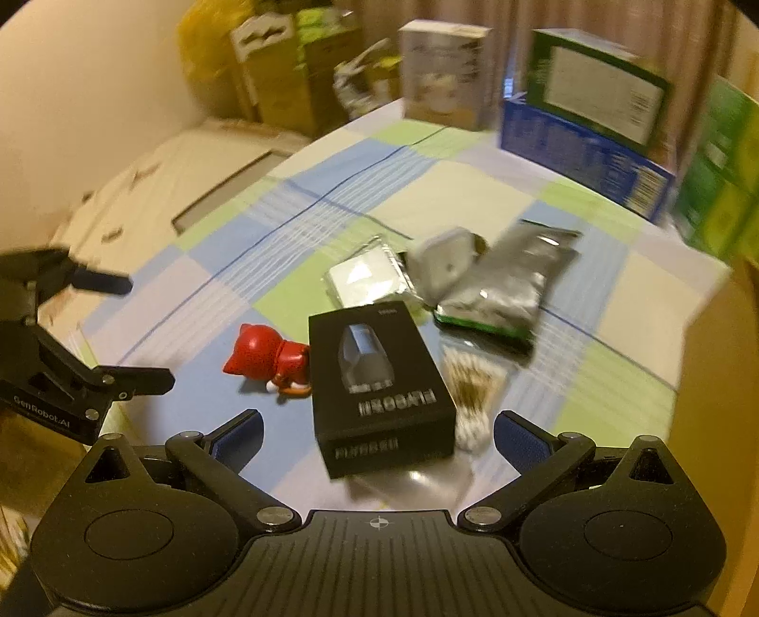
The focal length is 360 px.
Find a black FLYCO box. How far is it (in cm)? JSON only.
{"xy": [383, 406], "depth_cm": 19.3}
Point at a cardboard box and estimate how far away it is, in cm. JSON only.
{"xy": [559, 144], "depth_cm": 42.3}
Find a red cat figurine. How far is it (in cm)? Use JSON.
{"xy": [262, 356], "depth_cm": 26.5}
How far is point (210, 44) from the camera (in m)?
0.966
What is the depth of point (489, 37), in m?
0.402
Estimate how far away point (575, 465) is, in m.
0.072
